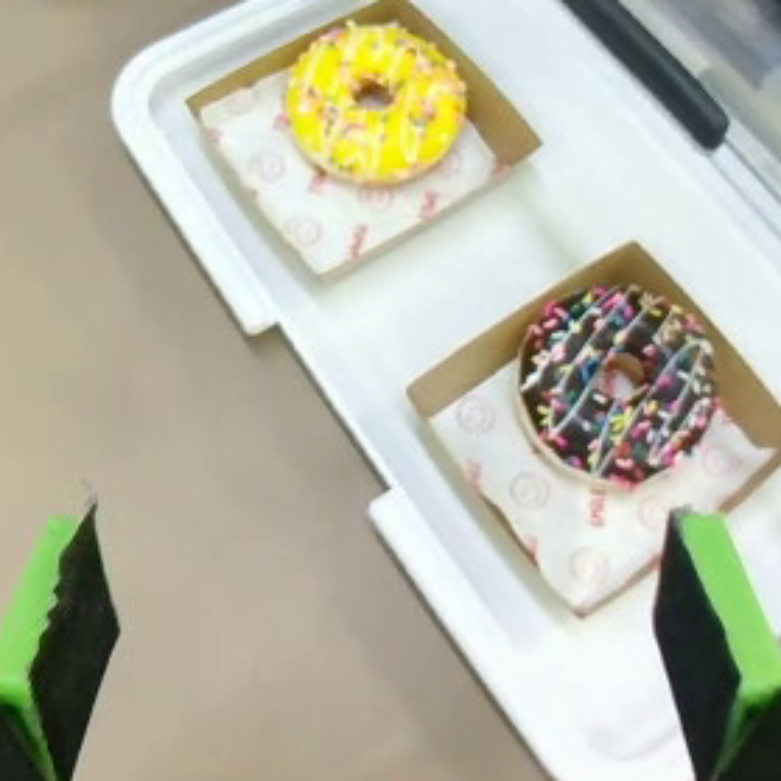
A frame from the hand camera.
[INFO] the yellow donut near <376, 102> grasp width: 3.7 inches
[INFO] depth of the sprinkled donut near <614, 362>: 17.6 inches
